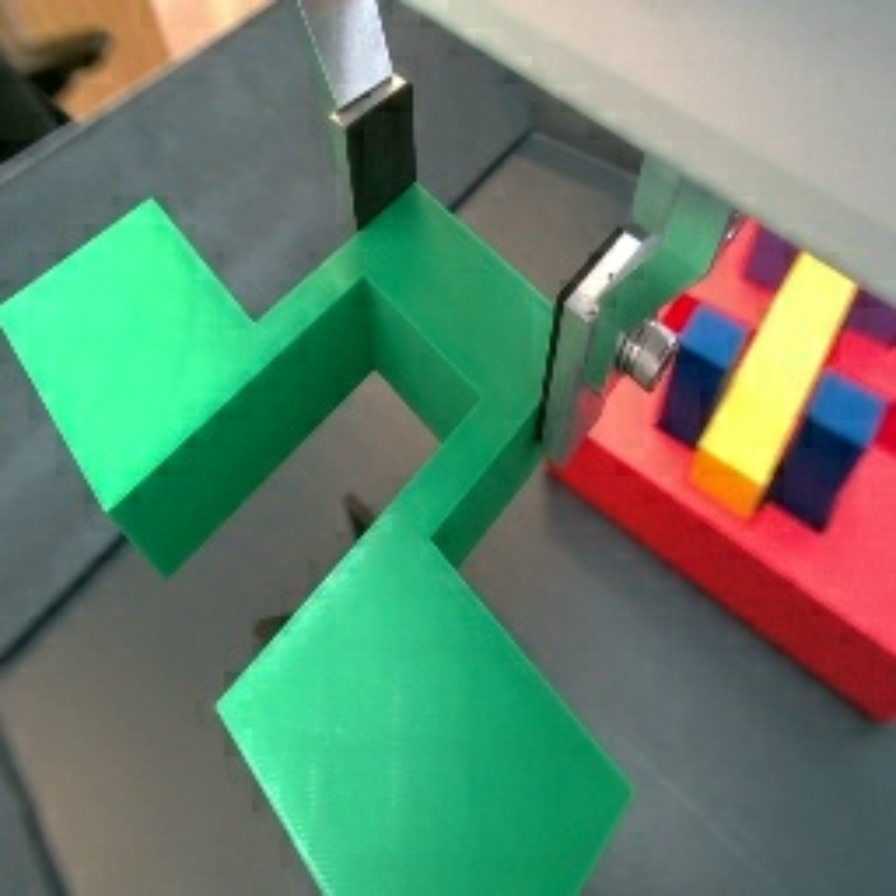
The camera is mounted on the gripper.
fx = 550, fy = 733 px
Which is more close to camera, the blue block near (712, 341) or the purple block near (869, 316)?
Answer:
The blue block
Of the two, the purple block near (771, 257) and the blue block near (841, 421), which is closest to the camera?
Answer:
The blue block
